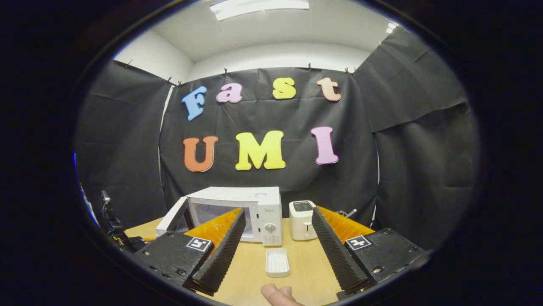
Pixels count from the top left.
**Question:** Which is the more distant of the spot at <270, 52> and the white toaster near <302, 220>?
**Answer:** spot at <270, 52>

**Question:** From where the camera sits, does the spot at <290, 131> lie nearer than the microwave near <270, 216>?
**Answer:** No.

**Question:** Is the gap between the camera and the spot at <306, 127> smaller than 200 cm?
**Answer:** Yes.

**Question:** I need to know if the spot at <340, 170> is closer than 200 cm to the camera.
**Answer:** Yes.

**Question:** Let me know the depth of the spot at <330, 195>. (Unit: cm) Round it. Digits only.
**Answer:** 89

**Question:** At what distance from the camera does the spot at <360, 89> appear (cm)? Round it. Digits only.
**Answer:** 91

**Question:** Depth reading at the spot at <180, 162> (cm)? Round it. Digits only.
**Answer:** 94

